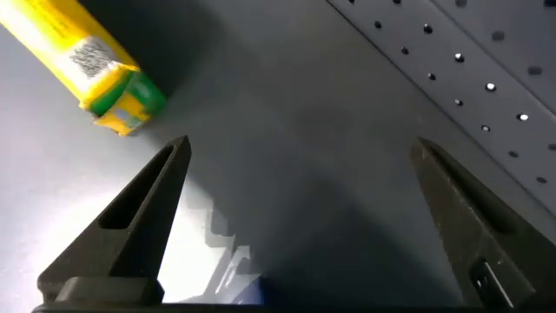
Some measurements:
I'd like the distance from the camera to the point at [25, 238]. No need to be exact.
Approximately 15 cm.
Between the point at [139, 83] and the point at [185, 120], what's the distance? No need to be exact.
Approximately 4 cm.
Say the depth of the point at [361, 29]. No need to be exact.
Approximately 21 cm.
